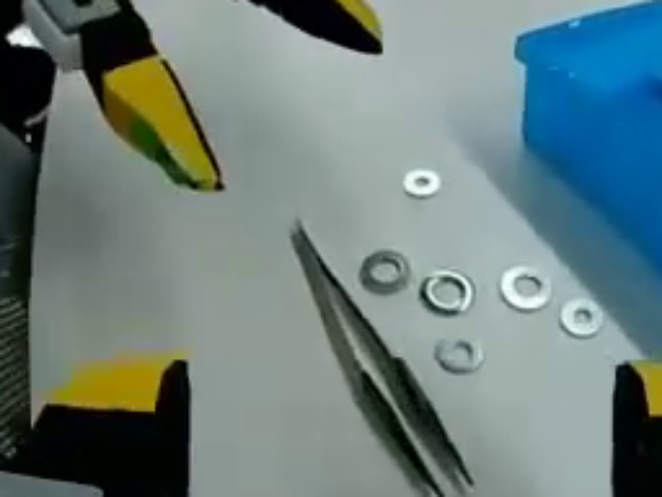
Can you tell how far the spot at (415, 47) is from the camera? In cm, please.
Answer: 31.4cm.
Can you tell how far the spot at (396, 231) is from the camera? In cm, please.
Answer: 22.2cm.
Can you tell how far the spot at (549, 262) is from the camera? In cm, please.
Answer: 20.0cm.
